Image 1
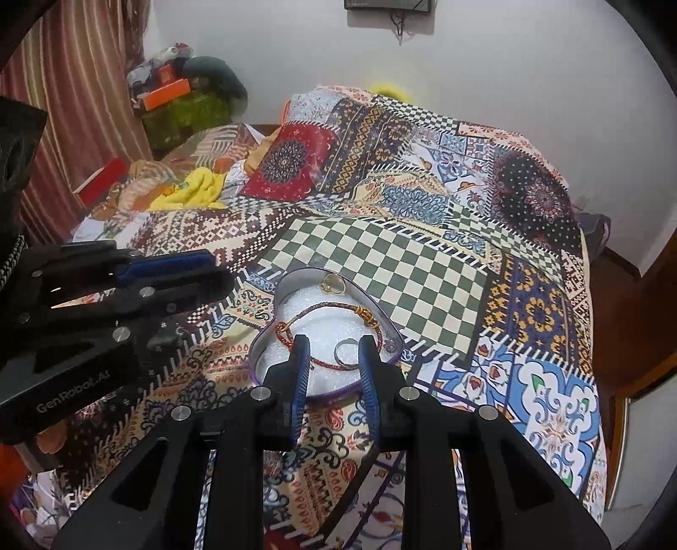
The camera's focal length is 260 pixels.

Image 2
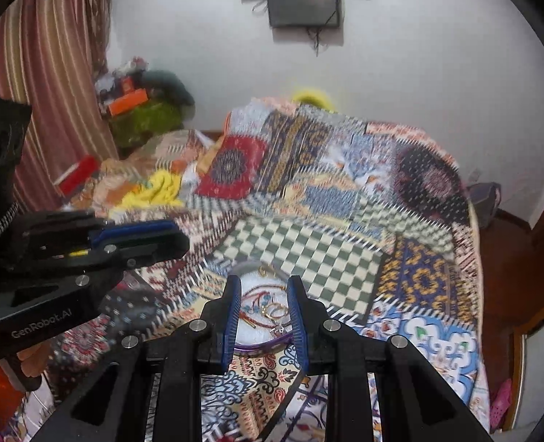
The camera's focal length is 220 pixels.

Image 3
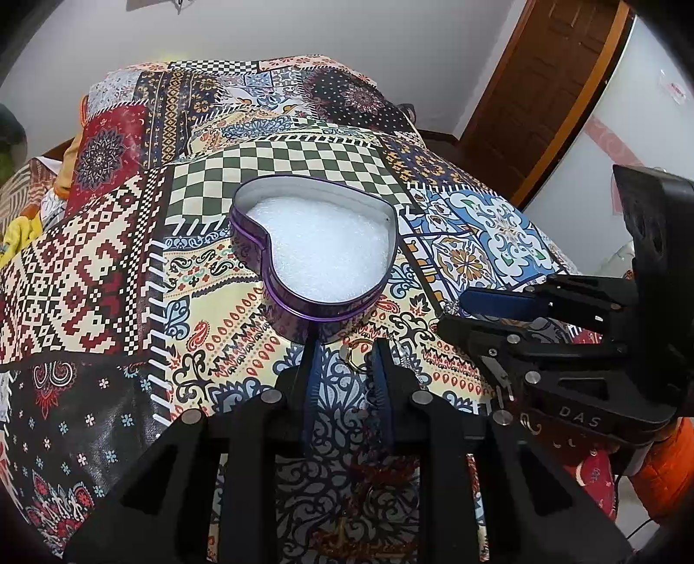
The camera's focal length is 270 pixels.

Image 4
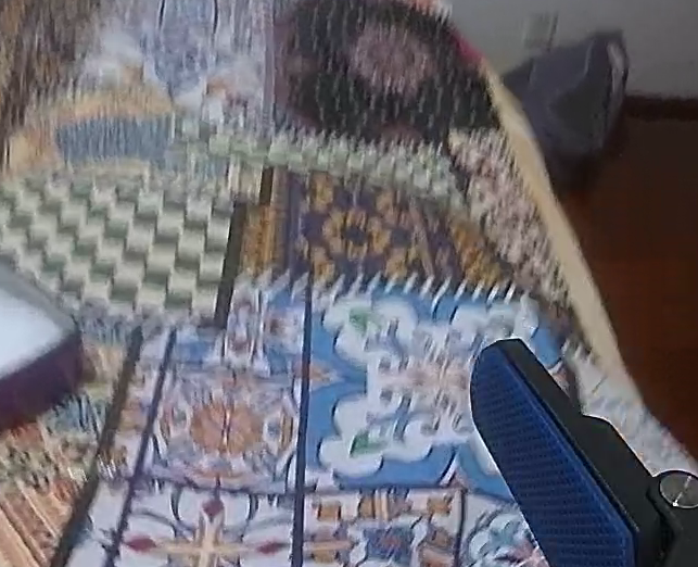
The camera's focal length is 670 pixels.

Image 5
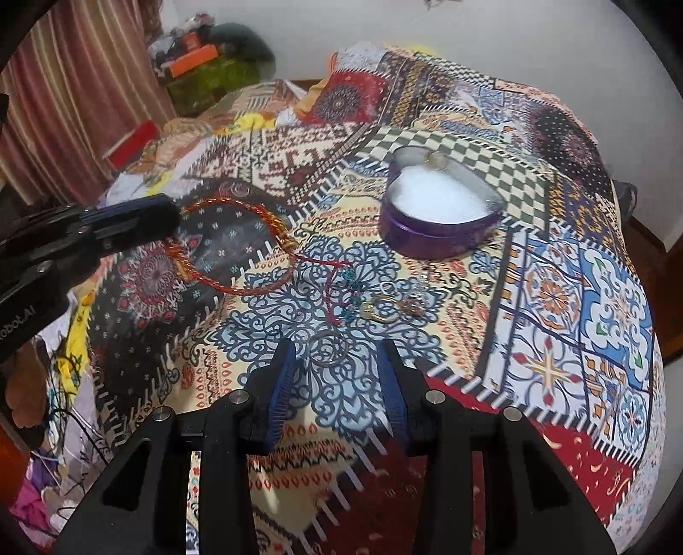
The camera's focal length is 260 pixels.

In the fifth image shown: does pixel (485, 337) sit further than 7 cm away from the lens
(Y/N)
Y.
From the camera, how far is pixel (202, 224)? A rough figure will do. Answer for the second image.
33 cm.
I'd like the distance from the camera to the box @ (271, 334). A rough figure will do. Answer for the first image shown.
17 cm.
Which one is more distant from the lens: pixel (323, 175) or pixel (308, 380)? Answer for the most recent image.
Pixel (323, 175).
